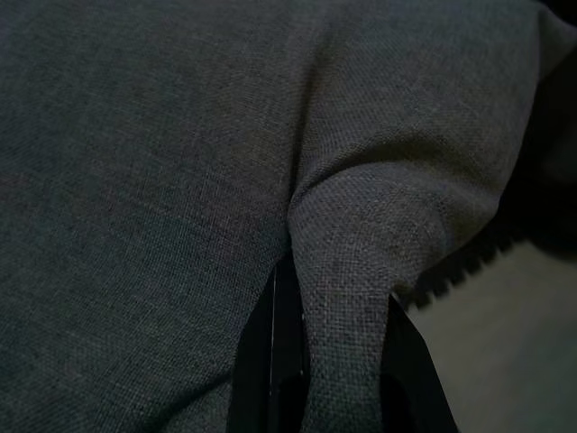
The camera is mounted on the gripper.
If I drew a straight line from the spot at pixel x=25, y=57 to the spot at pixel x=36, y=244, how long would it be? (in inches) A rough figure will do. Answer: Looks like 2 inches.
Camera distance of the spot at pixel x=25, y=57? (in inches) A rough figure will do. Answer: That's 4 inches.
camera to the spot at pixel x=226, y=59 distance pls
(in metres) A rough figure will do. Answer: Close to 0.11 metres.
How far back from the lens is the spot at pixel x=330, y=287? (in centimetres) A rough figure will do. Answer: The camera is 7 centimetres from the spot at pixel x=330, y=287.
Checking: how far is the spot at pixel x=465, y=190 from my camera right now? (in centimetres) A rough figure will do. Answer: Approximately 10 centimetres.
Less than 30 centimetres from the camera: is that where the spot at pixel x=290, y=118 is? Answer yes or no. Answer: Yes.
